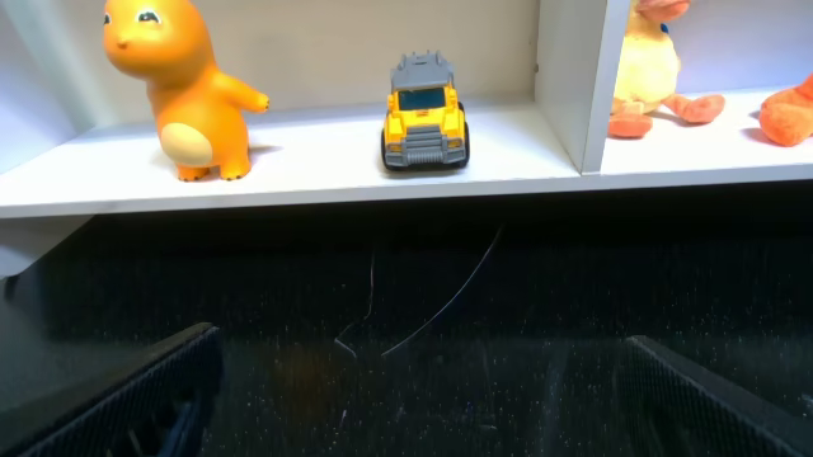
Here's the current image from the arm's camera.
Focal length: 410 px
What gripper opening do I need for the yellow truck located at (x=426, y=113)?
around 0.054 meters
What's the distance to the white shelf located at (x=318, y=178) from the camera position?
around 0.320 meters
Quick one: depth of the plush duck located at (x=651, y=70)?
around 0.317 meters
